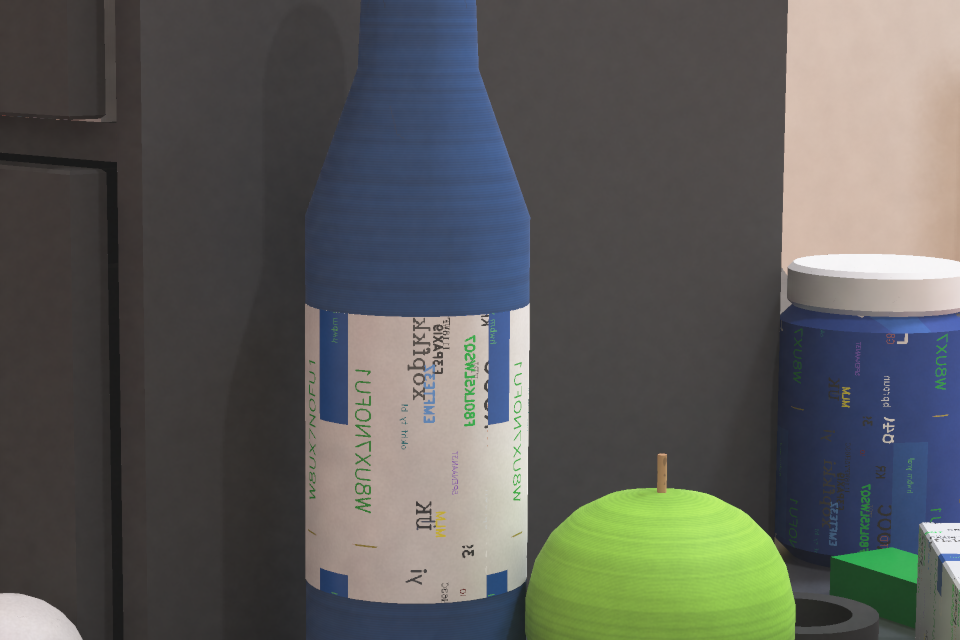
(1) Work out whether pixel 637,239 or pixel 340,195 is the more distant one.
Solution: Pixel 637,239, by depth.
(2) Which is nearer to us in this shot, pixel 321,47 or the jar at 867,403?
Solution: Pixel 321,47.
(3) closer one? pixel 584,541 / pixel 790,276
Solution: Pixel 584,541 sits closer.
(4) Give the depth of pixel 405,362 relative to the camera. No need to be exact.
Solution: Close to 60 centimeters.
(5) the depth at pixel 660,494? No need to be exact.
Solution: Maybe 62 centimeters.
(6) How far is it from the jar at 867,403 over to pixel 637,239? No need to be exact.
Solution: Around 11 centimeters.
